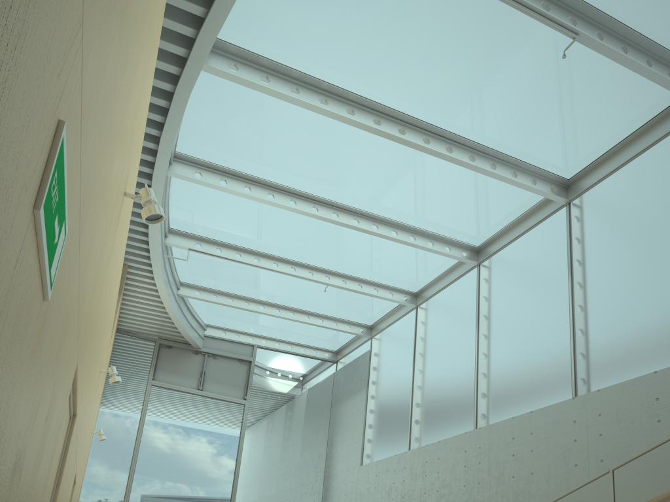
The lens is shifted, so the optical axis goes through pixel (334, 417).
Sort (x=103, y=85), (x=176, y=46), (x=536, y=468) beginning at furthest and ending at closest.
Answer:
1. (x=536, y=468)
2. (x=176, y=46)
3. (x=103, y=85)

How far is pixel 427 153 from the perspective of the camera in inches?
237

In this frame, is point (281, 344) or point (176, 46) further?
point (281, 344)

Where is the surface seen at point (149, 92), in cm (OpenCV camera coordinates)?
(-108, -189, 322)

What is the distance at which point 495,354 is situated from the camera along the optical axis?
24.5 ft

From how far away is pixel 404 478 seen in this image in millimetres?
8964

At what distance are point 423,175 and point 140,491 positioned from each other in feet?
24.3

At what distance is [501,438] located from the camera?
697cm

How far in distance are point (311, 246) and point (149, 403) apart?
4704 millimetres

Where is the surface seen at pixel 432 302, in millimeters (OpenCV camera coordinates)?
(1639, -1916, 9313)

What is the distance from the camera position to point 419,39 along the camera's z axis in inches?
194

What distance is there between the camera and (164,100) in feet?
16.8

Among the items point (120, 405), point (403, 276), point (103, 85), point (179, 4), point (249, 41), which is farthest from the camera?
point (120, 405)

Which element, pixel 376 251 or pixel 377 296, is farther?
pixel 377 296

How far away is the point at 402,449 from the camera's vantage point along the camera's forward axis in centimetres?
926

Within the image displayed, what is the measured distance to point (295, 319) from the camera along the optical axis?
419 inches

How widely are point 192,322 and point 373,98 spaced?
251 inches

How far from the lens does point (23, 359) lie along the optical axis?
92cm

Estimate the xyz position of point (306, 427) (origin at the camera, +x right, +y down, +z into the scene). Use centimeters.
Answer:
(-62, 23, 1215)

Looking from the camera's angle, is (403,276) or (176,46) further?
(403,276)

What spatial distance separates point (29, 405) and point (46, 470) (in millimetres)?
840

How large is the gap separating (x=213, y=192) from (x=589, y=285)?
15.6 ft

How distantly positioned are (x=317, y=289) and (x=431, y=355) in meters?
2.40
